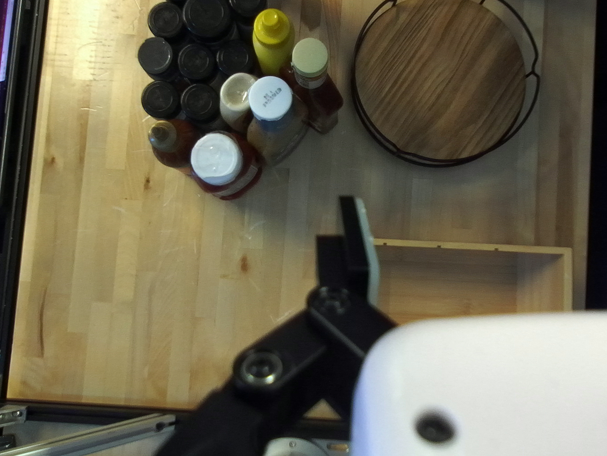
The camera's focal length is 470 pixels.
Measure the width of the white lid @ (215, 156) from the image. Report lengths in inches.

2 in, roughly.

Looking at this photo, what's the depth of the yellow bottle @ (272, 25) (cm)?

50 cm.

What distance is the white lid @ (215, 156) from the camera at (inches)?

Approximately 19 in.

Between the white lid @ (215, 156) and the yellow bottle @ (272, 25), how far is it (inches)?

Around 6 in.

